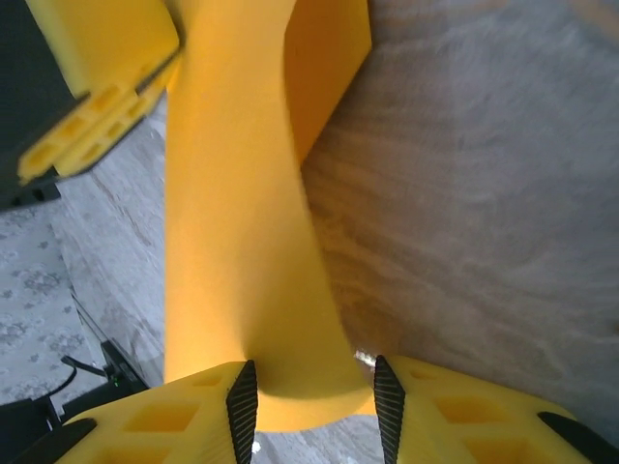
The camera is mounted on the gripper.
The off-center distance of the sheet @ (242, 223) from the gripper centerline is 2.0 centimeters to the left.
The remaining forward travel before the fingers are even with the sheet @ (242, 223) is 2.6 centimeters.
In the eye-in-hand camera, the up/down gap between the gripper's aim and the sheet @ (242, 223) is 3.0 centimeters up.
